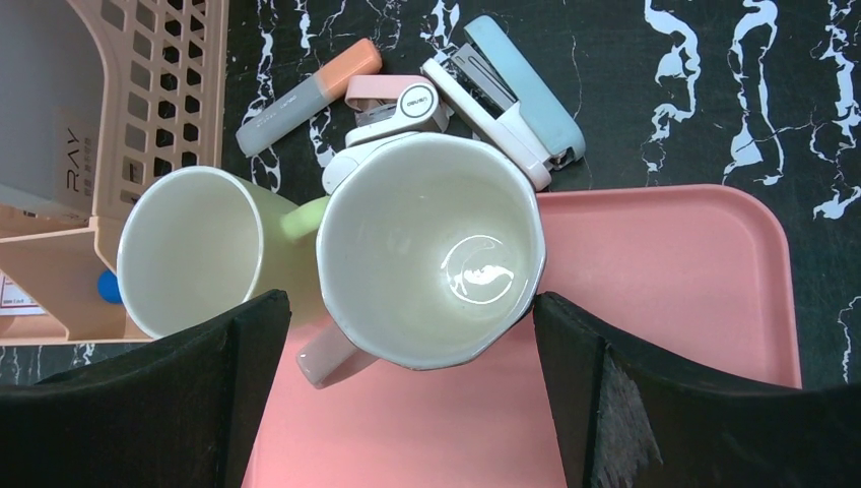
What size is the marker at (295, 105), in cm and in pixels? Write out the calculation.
True span ~ 11.7 cm
Endpoints: (239, 144), (376, 50)
Span in pixels = sqrt((376 - 239)**2 + (144 - 50)**2) = 166 px
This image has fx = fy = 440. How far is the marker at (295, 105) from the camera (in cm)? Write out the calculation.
Distance from the camera = focal length * true span / span in pixels = 440 * 11.7 / 166 = 31.0 cm
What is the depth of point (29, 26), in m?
0.243
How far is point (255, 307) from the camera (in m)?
0.123
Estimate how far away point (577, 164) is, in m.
0.255
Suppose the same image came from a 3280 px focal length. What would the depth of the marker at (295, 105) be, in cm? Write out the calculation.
Distance from the camera = focal length * true span / span in pixels = 3280 * 11.7 / 166 = 231.2 cm
